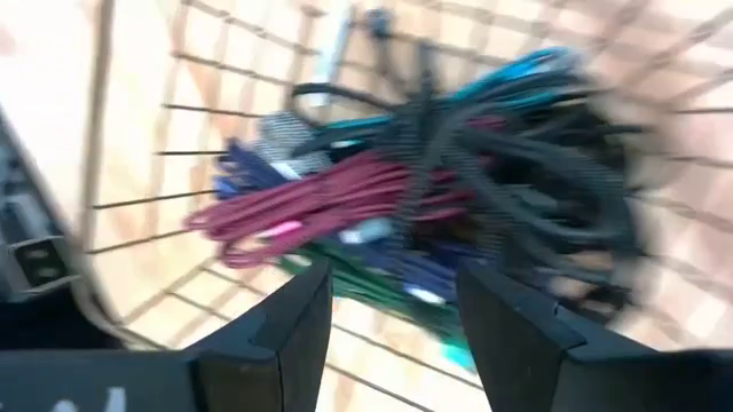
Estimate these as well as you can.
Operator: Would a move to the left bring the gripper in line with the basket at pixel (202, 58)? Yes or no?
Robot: Yes.
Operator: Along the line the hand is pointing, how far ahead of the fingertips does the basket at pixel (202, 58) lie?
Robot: ~20.1 cm.
